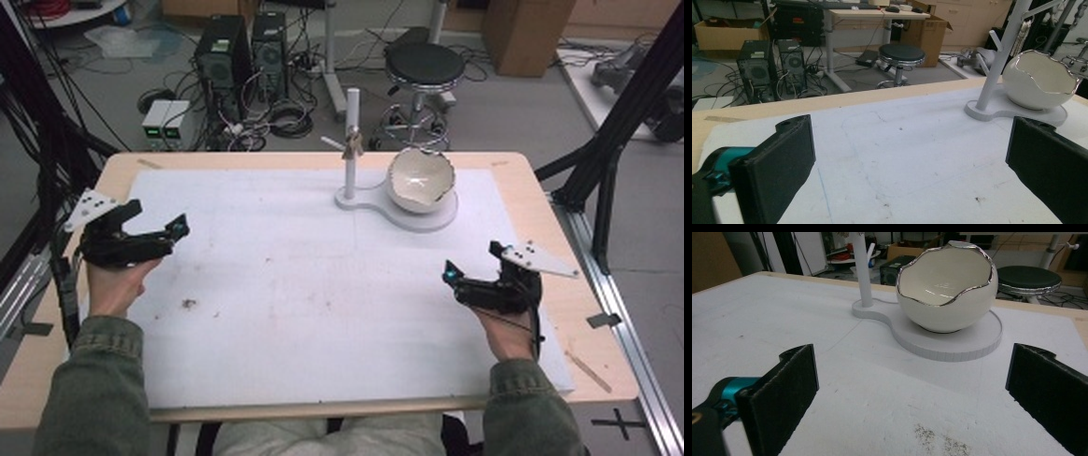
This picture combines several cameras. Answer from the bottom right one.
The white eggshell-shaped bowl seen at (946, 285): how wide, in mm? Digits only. 123
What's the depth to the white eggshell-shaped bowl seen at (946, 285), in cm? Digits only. 31.2
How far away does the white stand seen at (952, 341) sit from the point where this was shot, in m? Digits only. 0.273
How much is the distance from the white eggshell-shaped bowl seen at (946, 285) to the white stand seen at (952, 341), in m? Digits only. 0.095
